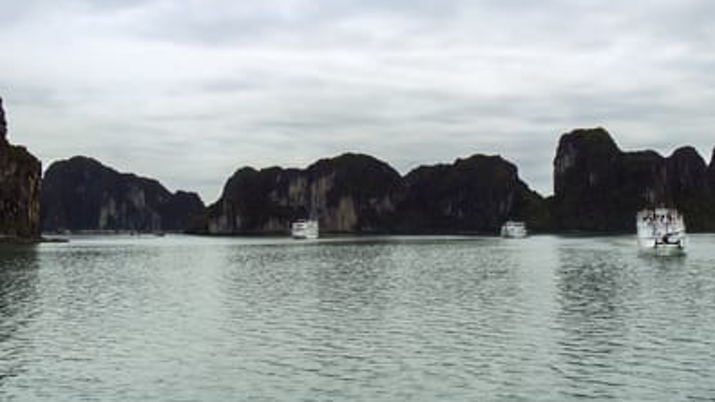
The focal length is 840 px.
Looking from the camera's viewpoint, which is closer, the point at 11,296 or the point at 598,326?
the point at 598,326

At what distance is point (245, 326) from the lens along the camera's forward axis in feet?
159

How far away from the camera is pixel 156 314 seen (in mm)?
55444

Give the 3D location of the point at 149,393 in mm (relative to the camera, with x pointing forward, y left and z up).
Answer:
(29950, 7175, -6677)

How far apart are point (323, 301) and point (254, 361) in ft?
85.2

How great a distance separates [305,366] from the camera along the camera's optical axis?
3472 cm

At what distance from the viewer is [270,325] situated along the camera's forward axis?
48785 millimetres

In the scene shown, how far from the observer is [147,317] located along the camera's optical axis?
5325 centimetres

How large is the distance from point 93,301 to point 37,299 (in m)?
4.71

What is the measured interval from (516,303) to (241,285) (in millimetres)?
31244

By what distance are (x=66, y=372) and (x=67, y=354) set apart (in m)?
4.78

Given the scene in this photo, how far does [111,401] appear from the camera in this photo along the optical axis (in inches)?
1129

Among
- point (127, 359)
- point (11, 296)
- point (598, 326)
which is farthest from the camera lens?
point (11, 296)

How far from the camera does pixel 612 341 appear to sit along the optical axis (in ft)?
130

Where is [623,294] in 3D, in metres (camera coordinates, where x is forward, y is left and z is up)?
(64.20, -20.63, -7.25)

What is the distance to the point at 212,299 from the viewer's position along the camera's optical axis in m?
65.8

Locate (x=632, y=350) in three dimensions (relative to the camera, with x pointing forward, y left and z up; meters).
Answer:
(36.75, -12.21, -6.64)

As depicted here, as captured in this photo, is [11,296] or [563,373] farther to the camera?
[11,296]

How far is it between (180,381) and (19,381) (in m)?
5.94

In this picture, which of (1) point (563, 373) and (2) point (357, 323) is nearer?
(1) point (563, 373)

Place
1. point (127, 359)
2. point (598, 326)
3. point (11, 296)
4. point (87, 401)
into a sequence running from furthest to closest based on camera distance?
point (11, 296) → point (598, 326) → point (127, 359) → point (87, 401)

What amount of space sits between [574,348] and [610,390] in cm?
927

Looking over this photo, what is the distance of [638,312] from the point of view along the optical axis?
51177mm
